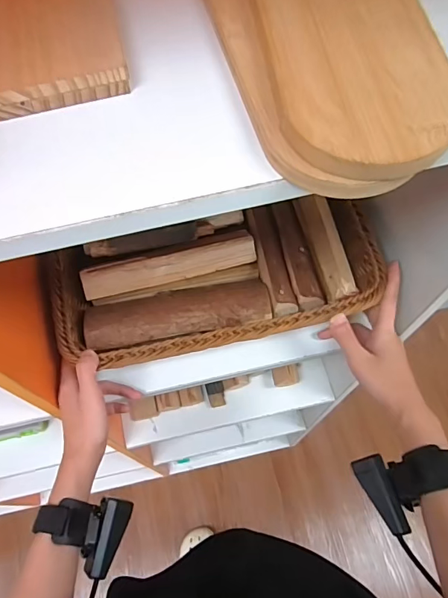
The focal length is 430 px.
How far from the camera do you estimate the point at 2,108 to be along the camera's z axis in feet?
0.742

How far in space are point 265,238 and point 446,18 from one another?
24.2 cm

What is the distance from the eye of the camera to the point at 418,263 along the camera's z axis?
17.32 inches

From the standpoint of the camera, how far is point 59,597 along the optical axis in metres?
0.327

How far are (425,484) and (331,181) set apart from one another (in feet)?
0.927

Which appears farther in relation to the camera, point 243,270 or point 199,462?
point 199,462

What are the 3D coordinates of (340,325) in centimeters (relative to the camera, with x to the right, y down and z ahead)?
(11.4, 2.7, 42.3)

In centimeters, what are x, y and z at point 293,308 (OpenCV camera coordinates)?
(7.3, 1.1, 45.3)

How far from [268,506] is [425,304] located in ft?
3.401

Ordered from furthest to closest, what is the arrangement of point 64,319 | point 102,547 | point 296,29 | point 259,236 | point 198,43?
1. point 259,236
2. point 64,319
3. point 102,547
4. point 198,43
5. point 296,29

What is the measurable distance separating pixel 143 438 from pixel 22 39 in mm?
633

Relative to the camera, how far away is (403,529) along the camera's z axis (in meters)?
0.375

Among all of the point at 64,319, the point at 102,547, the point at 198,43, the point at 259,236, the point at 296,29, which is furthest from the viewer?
the point at 259,236

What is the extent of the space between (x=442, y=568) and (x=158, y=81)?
1.324ft

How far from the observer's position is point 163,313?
43.3 cm

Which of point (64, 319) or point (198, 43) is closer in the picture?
point (198, 43)

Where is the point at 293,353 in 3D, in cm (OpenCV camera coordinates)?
(7.8, 6.2, 48.4)

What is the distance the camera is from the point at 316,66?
0.693ft

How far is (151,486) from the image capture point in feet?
4.199

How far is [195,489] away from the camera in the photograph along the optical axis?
1.258m

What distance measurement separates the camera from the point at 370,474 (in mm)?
400

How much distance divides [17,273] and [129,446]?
43.9 cm
